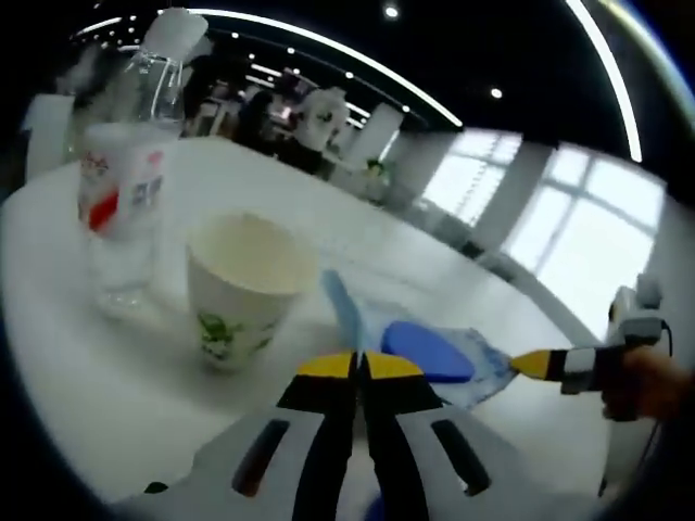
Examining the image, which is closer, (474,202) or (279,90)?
(279,90)

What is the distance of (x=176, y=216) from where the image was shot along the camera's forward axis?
0.20 meters

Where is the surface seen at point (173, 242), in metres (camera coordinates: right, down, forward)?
(-0.176, -0.012, 0.169)

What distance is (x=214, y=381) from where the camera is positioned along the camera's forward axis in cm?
10.0

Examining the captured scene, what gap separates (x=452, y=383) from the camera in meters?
0.15

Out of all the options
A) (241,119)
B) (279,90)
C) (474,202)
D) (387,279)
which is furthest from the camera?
(474,202)

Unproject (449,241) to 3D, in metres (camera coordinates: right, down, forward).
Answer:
(1.053, -0.153, 2.483)

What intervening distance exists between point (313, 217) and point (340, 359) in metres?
0.37

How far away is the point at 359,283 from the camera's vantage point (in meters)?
0.30

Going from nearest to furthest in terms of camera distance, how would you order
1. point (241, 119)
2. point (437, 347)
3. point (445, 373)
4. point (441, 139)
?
point (445, 373) < point (437, 347) < point (241, 119) < point (441, 139)

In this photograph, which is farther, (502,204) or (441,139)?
(441,139)

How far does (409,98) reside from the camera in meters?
4.22

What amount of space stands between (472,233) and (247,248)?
3342 mm

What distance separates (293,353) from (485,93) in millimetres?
4124

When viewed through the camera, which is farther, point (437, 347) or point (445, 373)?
point (437, 347)

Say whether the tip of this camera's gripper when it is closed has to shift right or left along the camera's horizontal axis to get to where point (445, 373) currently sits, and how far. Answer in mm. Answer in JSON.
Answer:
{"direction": "right", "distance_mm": 68}

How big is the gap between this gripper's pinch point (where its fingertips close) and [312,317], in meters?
0.08

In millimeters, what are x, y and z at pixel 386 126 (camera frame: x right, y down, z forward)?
(728, -3194, 5070)

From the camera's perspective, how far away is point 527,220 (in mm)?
2209

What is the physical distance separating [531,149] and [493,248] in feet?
5.20

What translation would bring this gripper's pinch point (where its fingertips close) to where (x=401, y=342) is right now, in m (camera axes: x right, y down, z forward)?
(0.034, 0.012, 0.029)

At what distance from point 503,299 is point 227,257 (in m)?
0.95

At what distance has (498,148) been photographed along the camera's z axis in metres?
2.87

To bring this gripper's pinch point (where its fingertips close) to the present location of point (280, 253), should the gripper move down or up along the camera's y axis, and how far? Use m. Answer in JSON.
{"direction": "up", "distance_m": 0.051}

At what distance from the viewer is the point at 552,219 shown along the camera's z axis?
1.88 meters

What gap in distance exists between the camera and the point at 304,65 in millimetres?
3838

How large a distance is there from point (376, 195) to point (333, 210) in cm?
263.4
